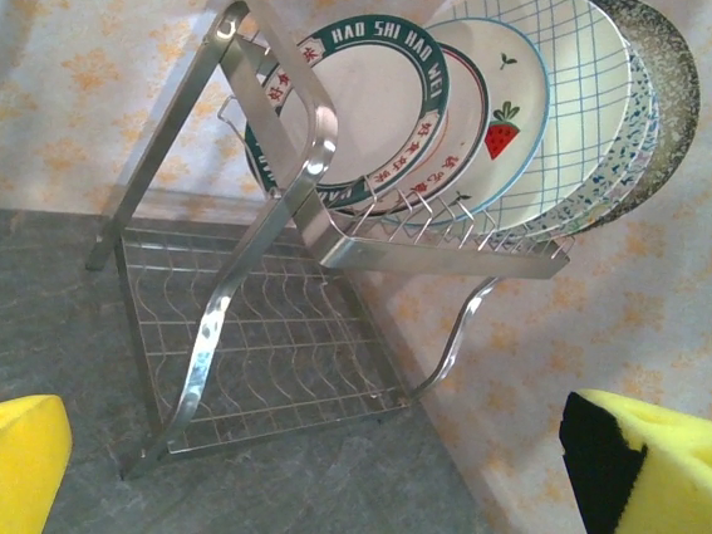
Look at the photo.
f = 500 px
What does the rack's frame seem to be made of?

Shiny metal

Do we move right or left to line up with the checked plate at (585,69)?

Easy: right.

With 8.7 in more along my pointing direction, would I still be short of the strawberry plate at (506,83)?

yes

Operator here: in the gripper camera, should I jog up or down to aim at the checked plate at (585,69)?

It has to go up to point at the checked plate at (585,69).

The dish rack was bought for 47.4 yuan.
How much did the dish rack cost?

47.4 yuan

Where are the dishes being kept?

They are standing upright in the top tier of the rack.

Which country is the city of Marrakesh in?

Morocco

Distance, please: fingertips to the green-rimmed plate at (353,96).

The gap is 13.9 in.

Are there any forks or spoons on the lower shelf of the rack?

No, it's empty

